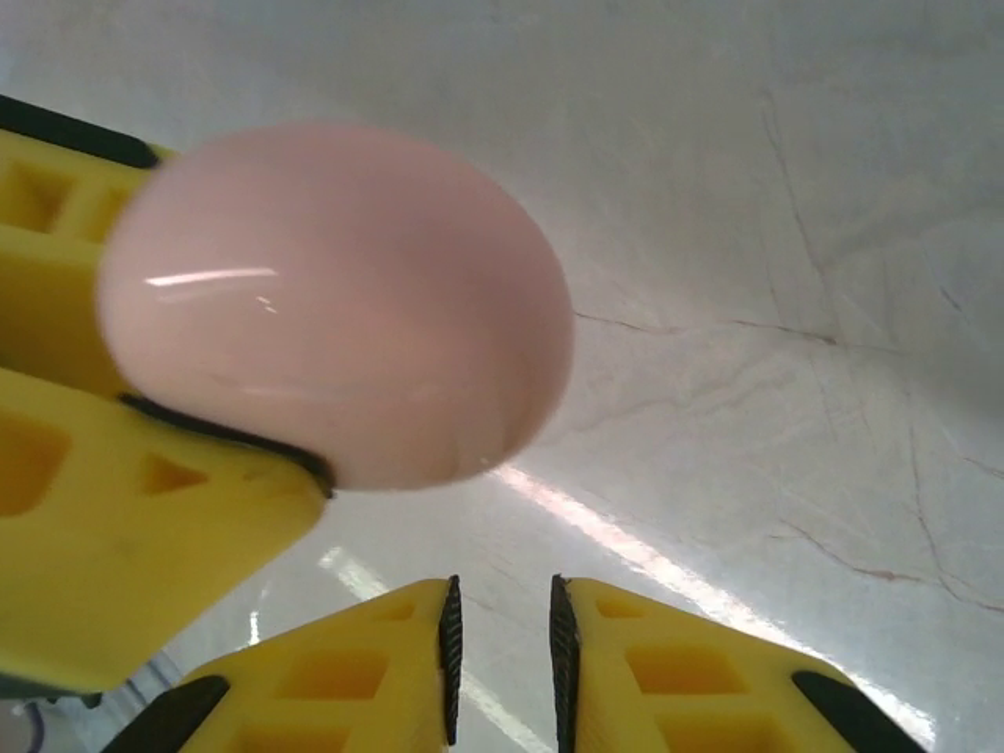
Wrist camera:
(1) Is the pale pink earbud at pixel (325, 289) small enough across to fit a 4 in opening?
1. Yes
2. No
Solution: 1.
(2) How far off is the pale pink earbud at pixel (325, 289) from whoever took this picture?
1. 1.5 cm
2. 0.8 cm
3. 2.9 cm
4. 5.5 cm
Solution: 4.
